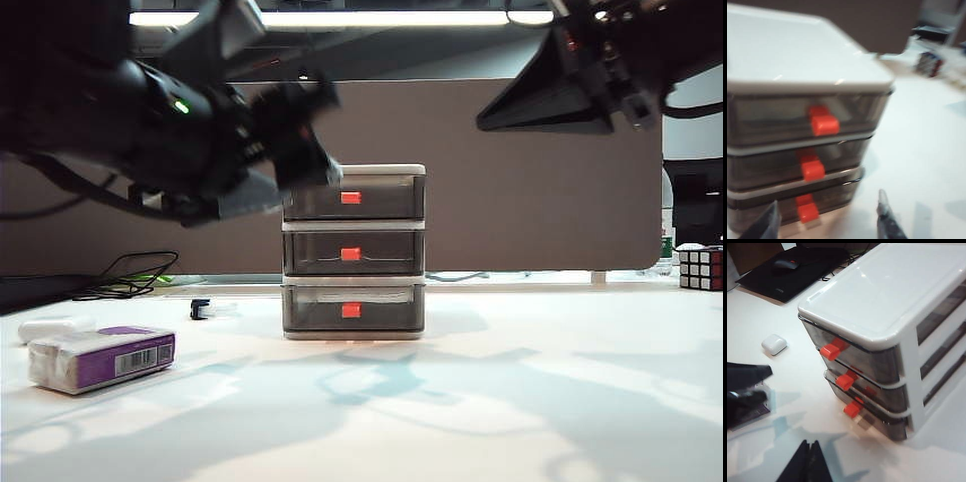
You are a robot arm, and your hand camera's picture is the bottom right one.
Seen from the wrist camera, the small white rounded case at column 774, row 344 is offset from the fingertips by 11.9cm left.
The drawer at column 894, row 327 sits 12.0cm from the gripper's fingertips.
To be level with the small white rounded case at column 774, row 344, the gripper must still advance 35.8cm.
